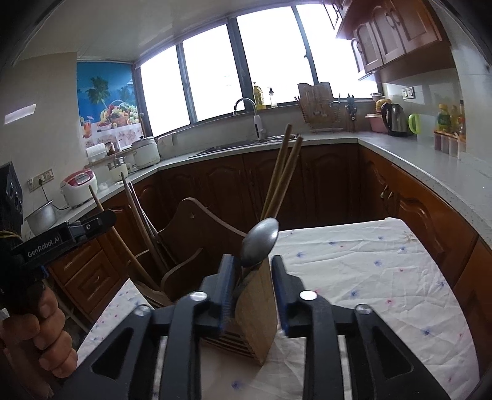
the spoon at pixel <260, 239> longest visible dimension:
4 cm
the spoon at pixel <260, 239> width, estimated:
2 cm
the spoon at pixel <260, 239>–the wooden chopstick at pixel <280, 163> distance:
5 cm
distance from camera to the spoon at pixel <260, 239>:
11 cm
